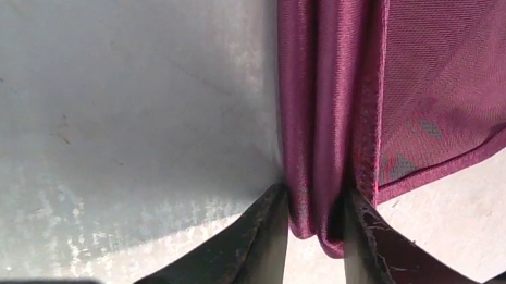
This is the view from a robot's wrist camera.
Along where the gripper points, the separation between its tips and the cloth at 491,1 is 0.051 m.
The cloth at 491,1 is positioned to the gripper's right.
